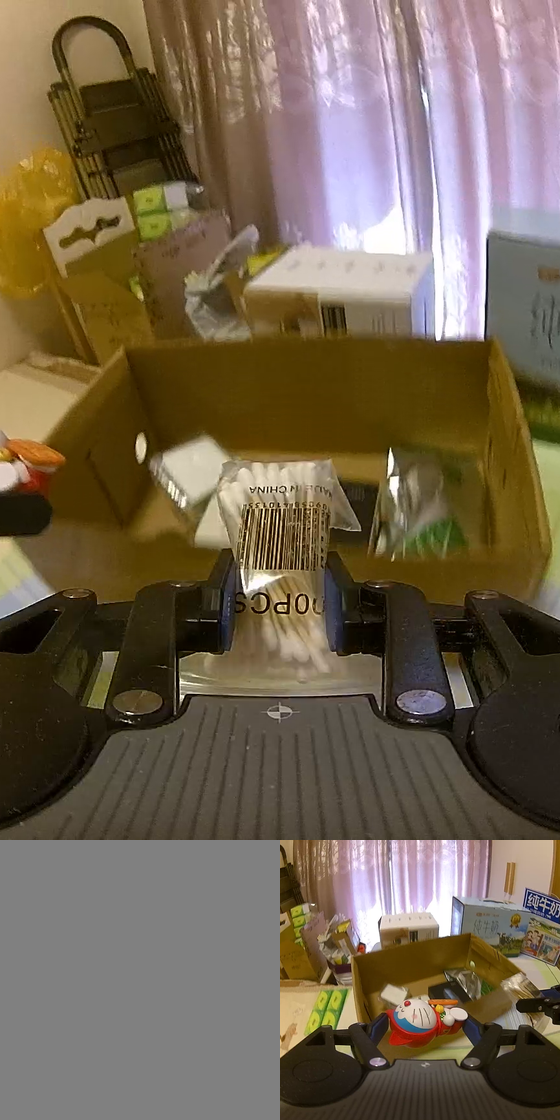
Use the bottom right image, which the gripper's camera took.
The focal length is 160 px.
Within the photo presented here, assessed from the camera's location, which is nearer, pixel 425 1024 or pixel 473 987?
pixel 425 1024

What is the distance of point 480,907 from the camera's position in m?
0.411

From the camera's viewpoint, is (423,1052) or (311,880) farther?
(311,880)

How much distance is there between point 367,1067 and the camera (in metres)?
0.058

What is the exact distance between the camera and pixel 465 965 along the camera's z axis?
0.497 meters

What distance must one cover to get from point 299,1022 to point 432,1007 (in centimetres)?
82.8

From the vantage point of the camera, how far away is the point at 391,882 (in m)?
1.133

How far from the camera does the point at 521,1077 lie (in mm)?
44

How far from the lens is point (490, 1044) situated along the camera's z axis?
72 millimetres

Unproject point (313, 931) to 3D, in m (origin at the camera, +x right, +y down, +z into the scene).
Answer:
(-0.703, -0.314, 0.856)

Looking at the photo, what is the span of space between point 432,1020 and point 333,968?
39.33 inches

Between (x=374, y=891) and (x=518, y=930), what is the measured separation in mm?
1217

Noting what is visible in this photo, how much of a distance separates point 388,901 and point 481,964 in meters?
1.127

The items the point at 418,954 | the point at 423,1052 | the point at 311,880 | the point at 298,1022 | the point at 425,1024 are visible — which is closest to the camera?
the point at 425,1024

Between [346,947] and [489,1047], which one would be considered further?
[346,947]

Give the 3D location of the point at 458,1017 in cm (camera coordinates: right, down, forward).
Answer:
(3.2, 3.1, 12.8)

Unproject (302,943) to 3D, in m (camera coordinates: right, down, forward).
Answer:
(-0.710, -0.211, 0.757)

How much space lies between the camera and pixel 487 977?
41.0 cm

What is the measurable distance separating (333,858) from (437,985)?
1.470m

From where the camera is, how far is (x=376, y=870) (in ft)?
3.554

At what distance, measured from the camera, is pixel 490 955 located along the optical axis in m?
0.370

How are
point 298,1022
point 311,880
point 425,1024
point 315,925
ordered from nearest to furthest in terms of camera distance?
point 425,1024 < point 298,1022 < point 315,925 < point 311,880

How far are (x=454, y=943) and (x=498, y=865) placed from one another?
3.150ft
